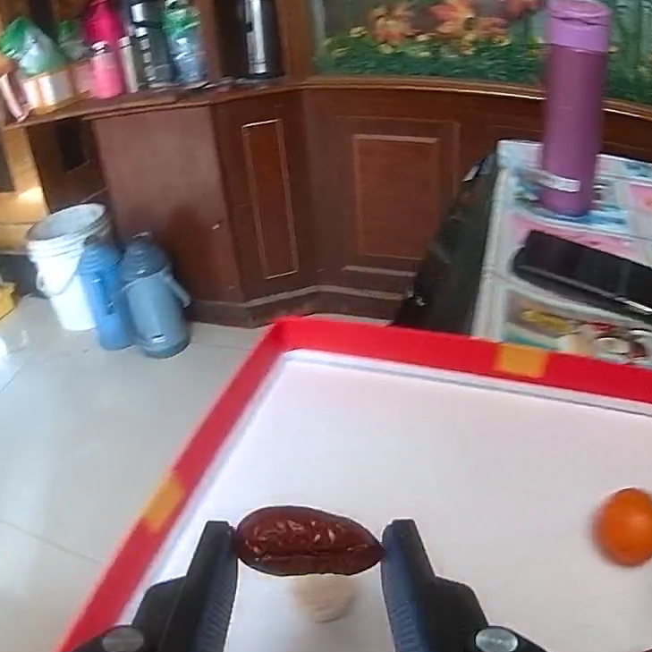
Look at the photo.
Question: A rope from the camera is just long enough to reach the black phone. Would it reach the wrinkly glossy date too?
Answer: yes

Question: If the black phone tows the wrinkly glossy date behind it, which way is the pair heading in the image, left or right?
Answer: right

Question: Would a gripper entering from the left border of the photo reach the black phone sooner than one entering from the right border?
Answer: no

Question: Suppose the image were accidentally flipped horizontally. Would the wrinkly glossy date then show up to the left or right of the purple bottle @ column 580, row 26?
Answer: right

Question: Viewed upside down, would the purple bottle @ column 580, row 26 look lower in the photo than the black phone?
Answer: yes

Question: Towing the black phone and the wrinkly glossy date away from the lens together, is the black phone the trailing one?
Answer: no

